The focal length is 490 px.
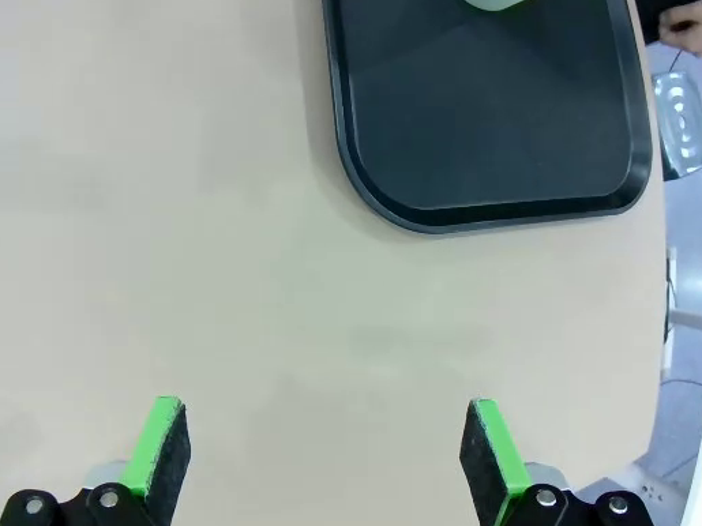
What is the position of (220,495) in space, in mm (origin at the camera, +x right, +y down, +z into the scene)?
(-81, 147, 280)

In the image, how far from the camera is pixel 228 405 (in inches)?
10.92

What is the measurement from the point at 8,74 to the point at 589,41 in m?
0.408

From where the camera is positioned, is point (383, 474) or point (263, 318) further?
point (383, 474)

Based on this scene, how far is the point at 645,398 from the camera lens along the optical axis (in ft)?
1.282

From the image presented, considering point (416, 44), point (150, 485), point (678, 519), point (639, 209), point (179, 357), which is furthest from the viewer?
point (678, 519)

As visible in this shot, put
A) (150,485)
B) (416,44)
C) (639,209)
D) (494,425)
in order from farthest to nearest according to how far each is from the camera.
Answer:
(639,209), (416,44), (494,425), (150,485)

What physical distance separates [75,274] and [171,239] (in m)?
0.059

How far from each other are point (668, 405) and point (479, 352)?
71.91 inches

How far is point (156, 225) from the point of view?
0.843ft

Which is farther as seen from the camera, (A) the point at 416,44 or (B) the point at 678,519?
(B) the point at 678,519

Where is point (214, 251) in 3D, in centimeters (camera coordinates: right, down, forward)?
(-7.6, -0.7, 26.8)

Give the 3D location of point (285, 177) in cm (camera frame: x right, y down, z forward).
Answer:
(-3.7, -4.9, 27.7)

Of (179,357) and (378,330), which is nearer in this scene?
(179,357)

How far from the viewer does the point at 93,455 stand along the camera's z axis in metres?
0.254

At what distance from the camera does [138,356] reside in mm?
259

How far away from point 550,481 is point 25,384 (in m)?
0.276

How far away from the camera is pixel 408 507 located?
0.323 m

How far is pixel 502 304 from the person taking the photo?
328 millimetres

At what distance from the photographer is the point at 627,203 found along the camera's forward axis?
0.343m

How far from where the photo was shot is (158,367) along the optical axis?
0.864 feet

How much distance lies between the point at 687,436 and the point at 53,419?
2.296 meters

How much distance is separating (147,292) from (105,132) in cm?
9.3
